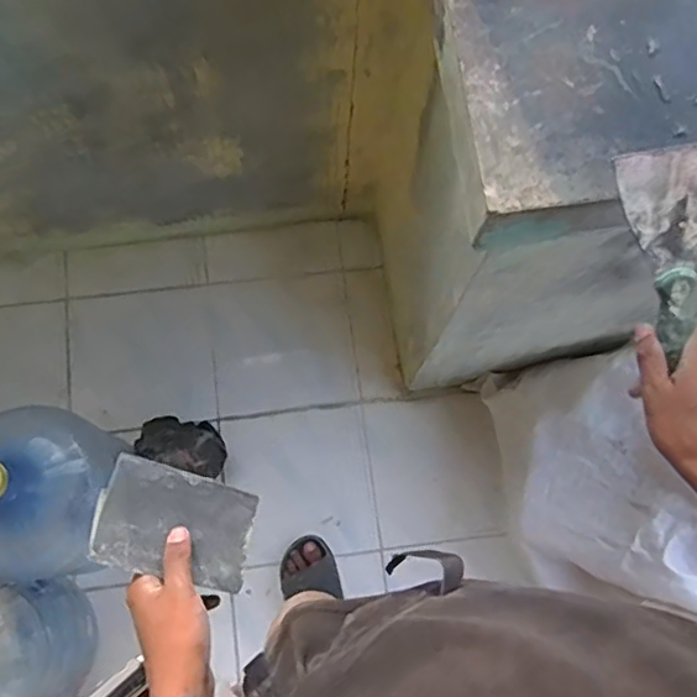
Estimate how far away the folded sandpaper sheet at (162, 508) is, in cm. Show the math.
Opposite edges: (96, 506), (249, 538)
True size ≈ 13.1 cm
Size in the image = √((249 − 96)² + (538 − 506)²) = 156 px
Focal length ≈ 700 px
Depth = focal length × true size / size in the image = 700 × 13.1 / 156 = 58.8 cm
